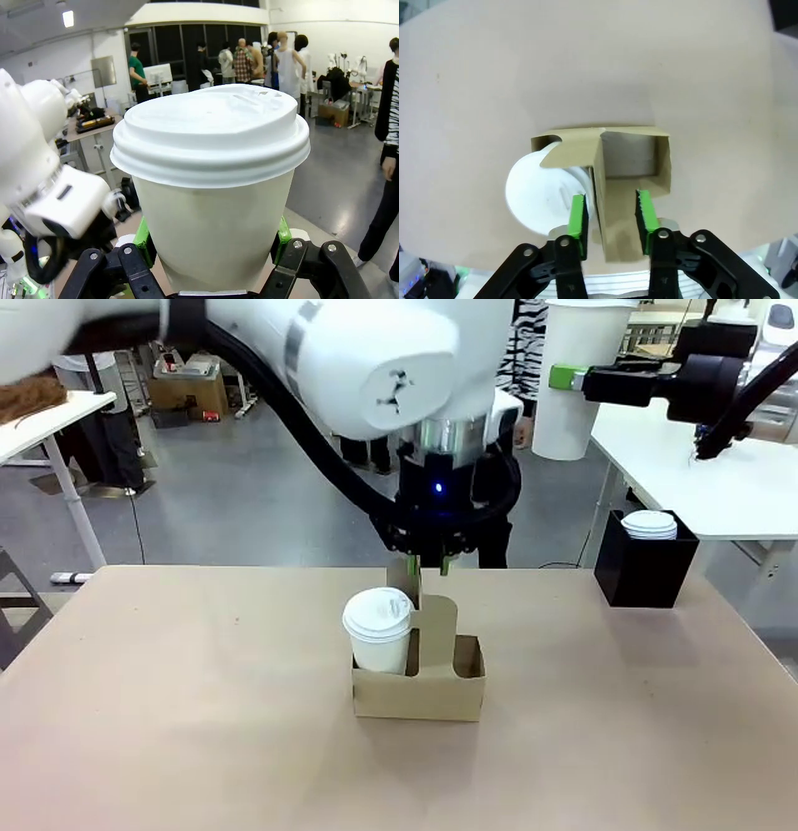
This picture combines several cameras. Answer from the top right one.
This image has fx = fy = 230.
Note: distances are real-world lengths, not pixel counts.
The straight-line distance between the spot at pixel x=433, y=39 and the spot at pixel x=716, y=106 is fifty-six centimetres.
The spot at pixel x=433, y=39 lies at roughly thirty-three centimetres from the camera.
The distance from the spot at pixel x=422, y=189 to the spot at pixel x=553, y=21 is forty-five centimetres.
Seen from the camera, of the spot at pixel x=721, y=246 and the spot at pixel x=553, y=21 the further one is the spot at pixel x=553, y=21.
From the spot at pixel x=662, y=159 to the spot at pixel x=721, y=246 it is twenty-seven centimetres.
